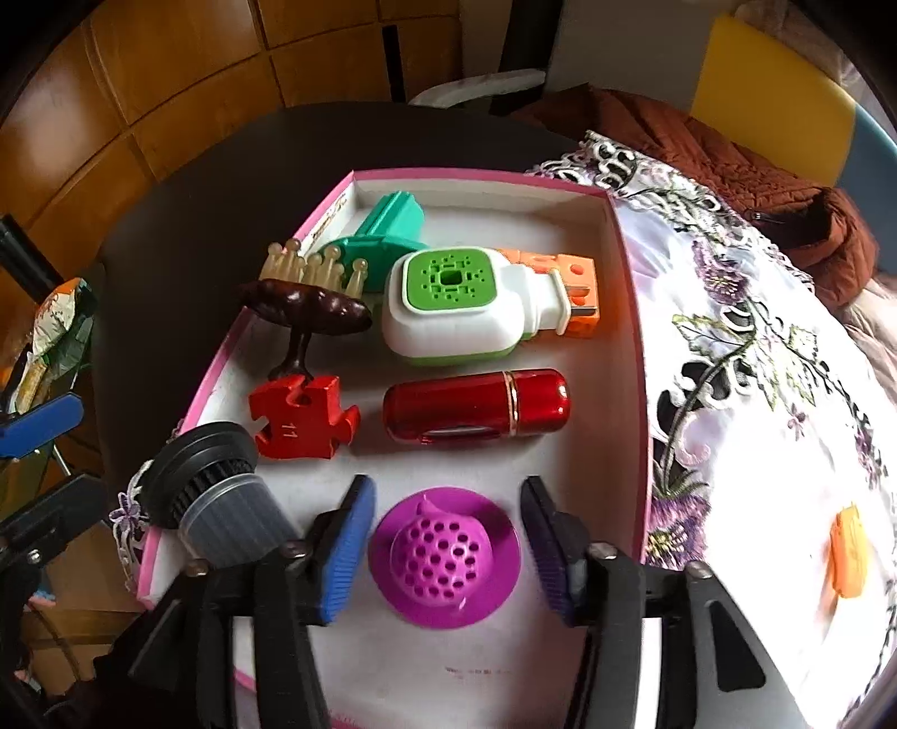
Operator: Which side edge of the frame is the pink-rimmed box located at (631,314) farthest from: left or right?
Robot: left
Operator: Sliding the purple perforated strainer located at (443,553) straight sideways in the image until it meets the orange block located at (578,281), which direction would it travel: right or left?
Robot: right
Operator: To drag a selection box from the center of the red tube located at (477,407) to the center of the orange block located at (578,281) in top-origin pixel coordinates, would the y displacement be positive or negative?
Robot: negative
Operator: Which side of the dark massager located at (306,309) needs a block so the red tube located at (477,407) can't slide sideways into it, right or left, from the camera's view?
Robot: right
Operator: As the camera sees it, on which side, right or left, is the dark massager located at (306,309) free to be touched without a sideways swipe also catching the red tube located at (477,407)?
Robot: left
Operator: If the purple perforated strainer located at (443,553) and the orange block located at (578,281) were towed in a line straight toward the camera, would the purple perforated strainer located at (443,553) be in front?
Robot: yes
